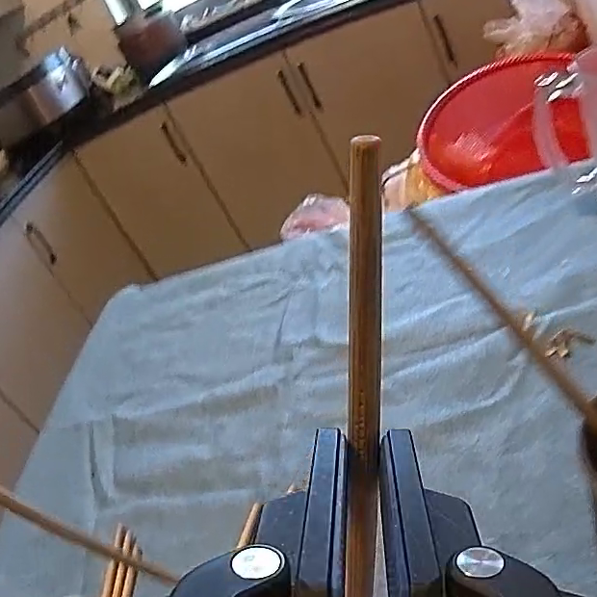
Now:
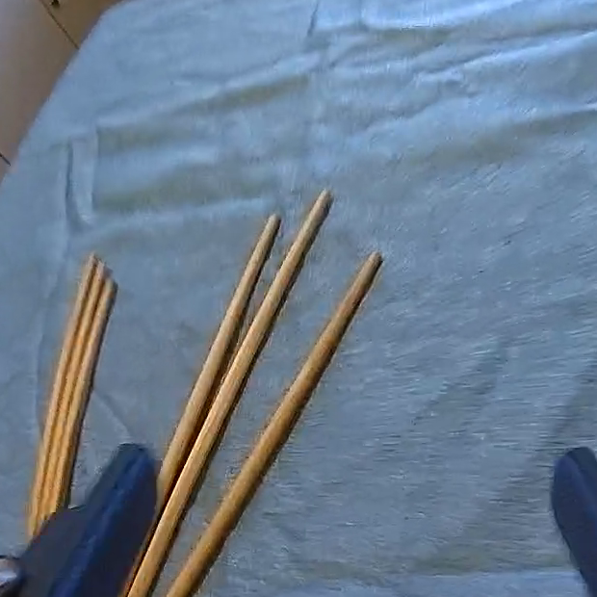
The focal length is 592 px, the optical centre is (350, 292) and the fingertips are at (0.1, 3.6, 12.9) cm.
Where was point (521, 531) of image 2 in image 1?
out of view
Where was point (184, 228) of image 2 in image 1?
[190, 510]
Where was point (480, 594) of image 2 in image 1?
out of view
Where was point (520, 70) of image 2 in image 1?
[433, 379]
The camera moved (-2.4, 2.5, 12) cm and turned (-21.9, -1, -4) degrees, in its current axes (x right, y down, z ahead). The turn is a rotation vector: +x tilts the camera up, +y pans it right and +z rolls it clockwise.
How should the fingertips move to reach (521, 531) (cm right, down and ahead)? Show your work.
In image 1: out of view, so can't triangulate
Depth ≈ 18.9 cm
Right of the camera ≈ 6.0 cm
Down from the camera ≈ 8.3 cm
Offset = (right, down, depth) − fingertips = (6.0, 8.3, 18.9) − (0.1, 3.6, 12.9) = (5.9, 4.7, 6.0) cm
If I closed now, would that point be between the fingertips? no
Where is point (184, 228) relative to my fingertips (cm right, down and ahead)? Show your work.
In image 1: (190, 510)
Lens distortion: too large to triangulate
Depth ≈ 32.6 cm
Right of the camera ≈ -9.5 cm
Down from the camera ≈ -3.6 cm
Offset = (right, down, depth) − fingertips = (-9.5, -3.6, 32.6) − (0.1, 3.6, 12.9) = (-9.6, -7.2, 19.7) cm
If I closed now, would that point be between the fingertips? no
